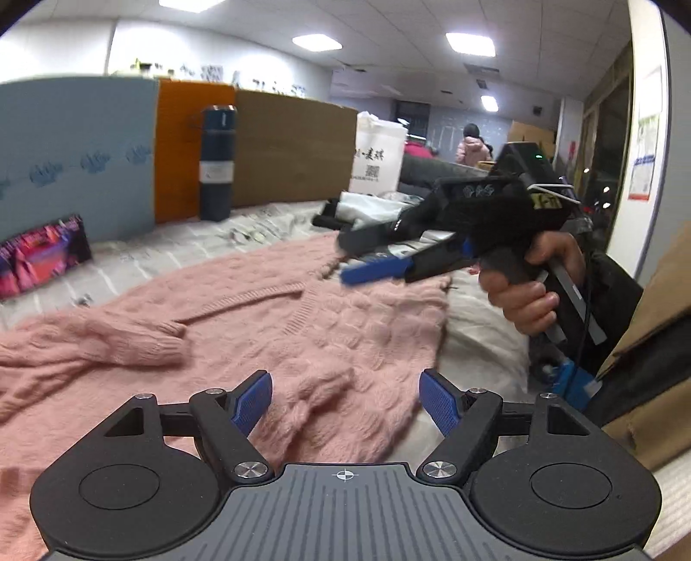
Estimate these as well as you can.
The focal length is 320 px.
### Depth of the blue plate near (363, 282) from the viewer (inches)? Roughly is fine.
The camera can't see the blue plate from here.

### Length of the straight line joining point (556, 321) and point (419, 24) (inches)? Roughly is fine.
Estimated: 166 inches.

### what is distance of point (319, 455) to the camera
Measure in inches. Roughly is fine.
I'd estimate 6 inches.

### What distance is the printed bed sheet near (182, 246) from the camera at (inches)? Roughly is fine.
Close to 15 inches.

